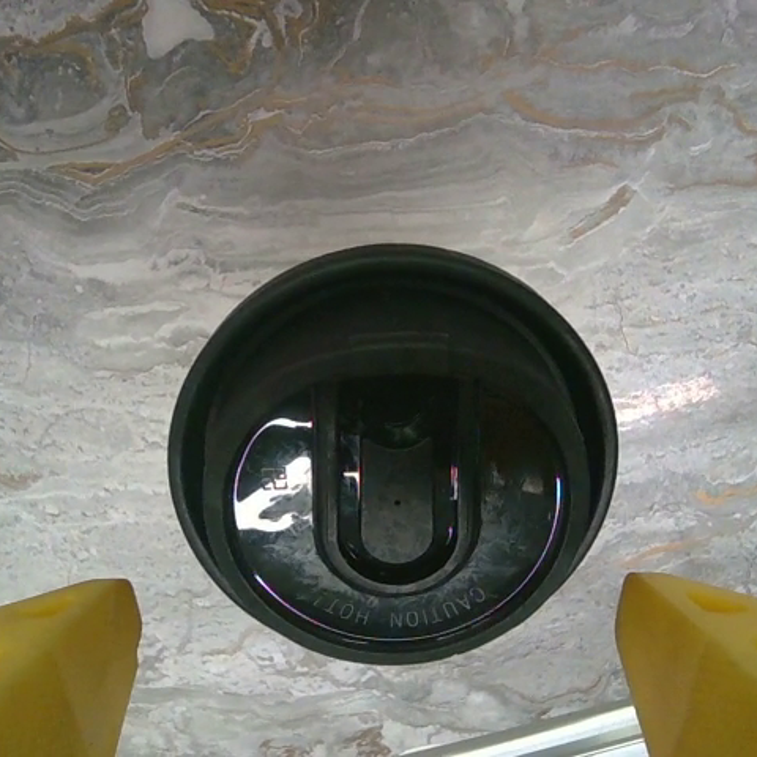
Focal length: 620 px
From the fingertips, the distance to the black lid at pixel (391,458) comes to 0.026 m.
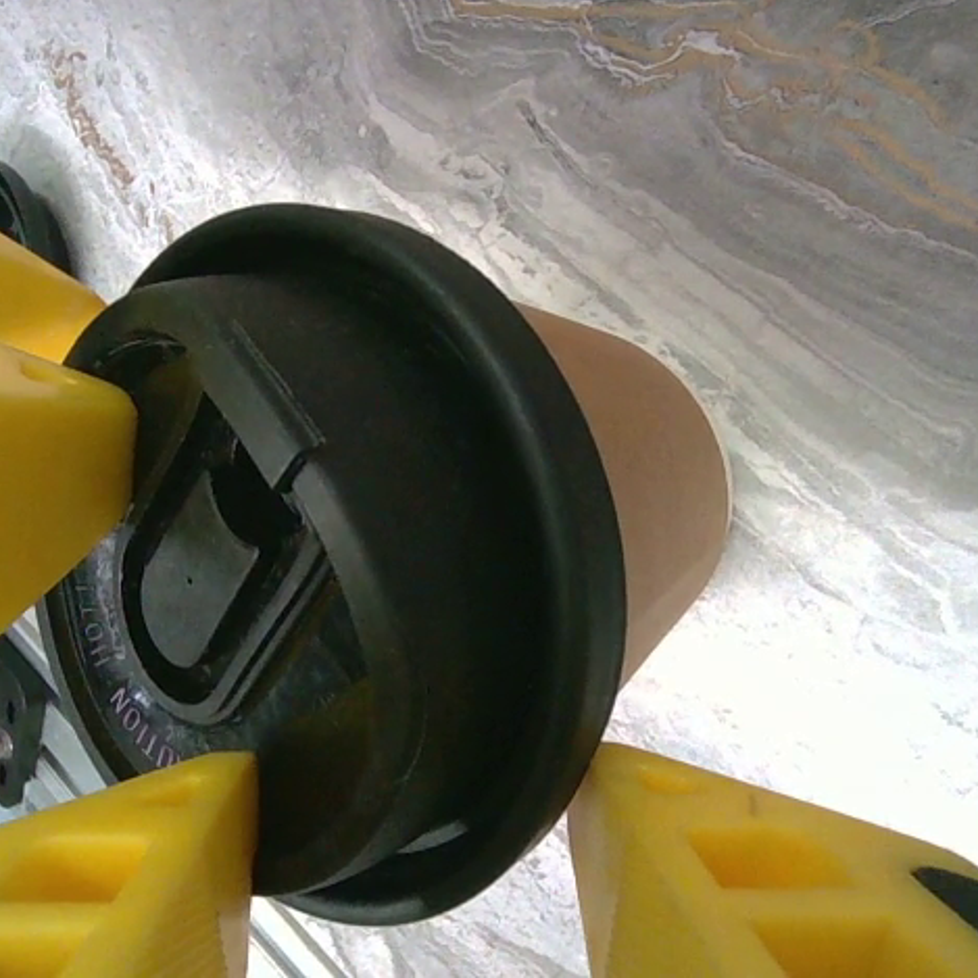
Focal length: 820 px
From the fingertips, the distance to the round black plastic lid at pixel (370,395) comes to 0.047 m.
